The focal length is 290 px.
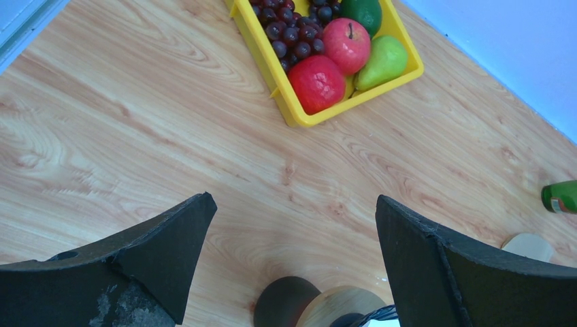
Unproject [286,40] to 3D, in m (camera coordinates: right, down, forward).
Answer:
(-0.009, -0.153, 0.357)

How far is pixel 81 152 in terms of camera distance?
311mm

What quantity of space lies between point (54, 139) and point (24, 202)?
6.8cm

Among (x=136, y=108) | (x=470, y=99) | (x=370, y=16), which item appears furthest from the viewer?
(x=470, y=99)

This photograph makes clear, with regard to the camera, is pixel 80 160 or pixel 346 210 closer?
pixel 80 160

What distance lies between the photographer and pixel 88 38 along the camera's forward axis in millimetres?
335

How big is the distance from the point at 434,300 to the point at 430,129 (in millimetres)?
494

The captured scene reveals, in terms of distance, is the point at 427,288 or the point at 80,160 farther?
the point at 80,160

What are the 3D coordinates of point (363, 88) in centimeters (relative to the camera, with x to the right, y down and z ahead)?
(10.6, -11.8, 45.0)

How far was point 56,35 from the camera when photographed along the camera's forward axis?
32.3cm

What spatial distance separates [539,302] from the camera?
0.170 feet

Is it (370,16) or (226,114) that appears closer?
(226,114)

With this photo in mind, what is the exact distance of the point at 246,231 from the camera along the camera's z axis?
0.363 metres

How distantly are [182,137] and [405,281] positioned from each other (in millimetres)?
312

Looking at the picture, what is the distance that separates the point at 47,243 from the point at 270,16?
351 millimetres

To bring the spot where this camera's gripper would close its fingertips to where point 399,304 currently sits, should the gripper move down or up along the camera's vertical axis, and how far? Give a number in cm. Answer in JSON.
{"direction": "down", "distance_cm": 3.9}

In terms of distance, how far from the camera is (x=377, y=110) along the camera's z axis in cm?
48.6

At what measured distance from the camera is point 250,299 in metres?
0.349

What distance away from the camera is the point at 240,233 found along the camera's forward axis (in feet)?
1.181

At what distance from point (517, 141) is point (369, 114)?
1.272ft

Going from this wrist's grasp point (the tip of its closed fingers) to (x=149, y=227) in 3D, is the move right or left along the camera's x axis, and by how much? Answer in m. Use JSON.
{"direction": "left", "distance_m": 0.048}

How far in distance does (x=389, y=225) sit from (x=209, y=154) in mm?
281

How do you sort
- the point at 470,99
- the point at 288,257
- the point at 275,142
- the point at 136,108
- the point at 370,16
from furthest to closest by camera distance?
1. the point at 470,99
2. the point at 370,16
3. the point at 275,142
4. the point at 288,257
5. the point at 136,108

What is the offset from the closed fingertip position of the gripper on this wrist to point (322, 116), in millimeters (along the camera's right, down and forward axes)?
(37, -78, 217)

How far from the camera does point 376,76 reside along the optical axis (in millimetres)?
436

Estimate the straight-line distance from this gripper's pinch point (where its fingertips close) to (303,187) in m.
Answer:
0.257

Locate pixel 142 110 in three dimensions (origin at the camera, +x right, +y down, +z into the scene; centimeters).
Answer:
(-17.8, -6.6, 34.3)
